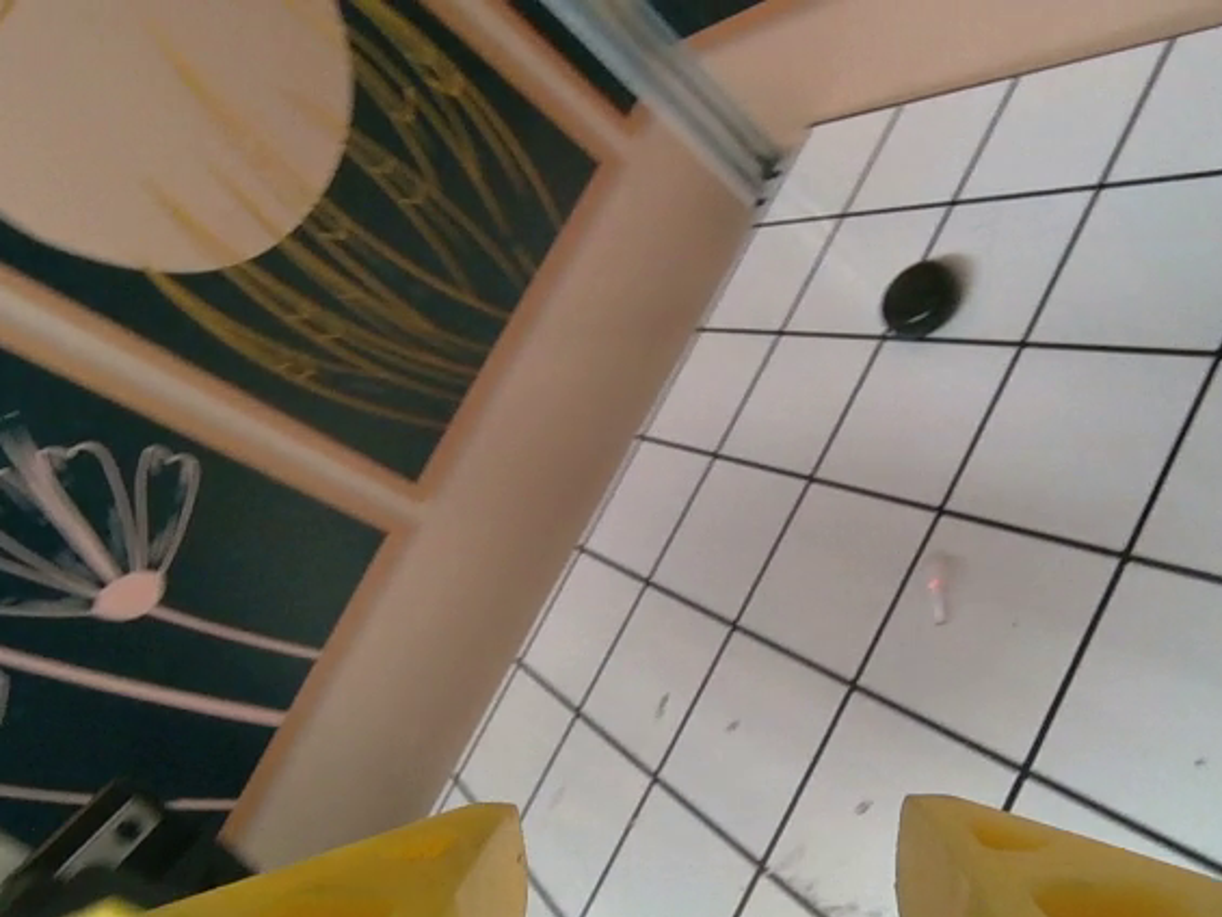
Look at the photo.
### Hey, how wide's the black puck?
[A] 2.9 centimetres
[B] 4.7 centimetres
B

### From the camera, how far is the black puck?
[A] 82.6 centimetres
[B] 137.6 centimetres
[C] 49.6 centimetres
C

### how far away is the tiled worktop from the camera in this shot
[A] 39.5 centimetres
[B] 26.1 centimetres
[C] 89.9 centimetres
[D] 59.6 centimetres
A

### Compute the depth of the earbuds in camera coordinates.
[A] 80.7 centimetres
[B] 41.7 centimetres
B

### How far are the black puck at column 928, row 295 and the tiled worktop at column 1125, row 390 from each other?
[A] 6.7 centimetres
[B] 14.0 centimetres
B

